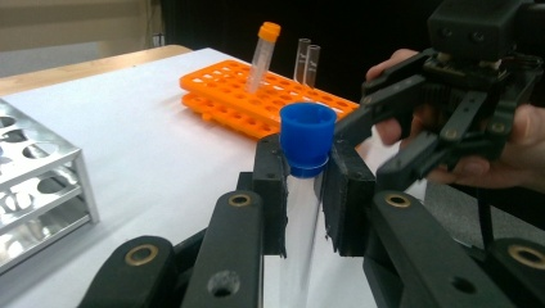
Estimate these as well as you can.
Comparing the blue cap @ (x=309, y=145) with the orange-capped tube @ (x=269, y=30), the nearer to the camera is the blue cap.
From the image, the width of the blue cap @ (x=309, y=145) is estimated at 0.7 inches.
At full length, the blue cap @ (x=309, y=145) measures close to 1.0 inches.
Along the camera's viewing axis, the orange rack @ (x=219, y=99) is 13.7 inches out.
